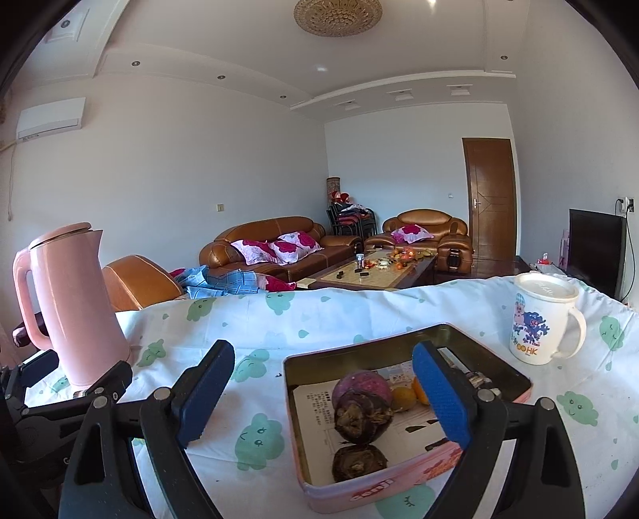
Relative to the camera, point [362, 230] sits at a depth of 13.1 ft.
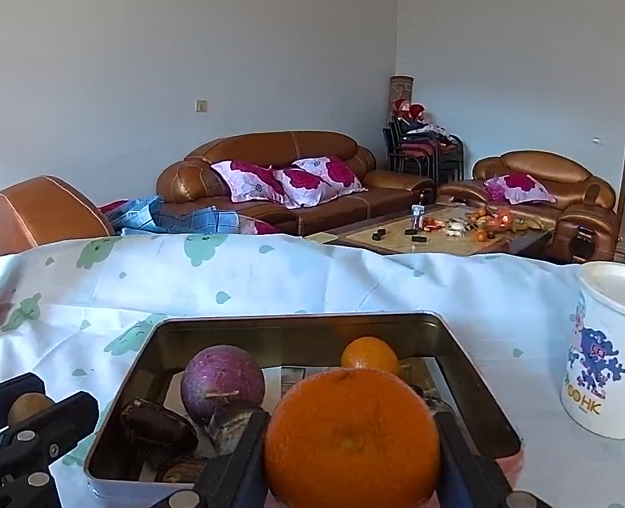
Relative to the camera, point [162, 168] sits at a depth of 8.9 ft.
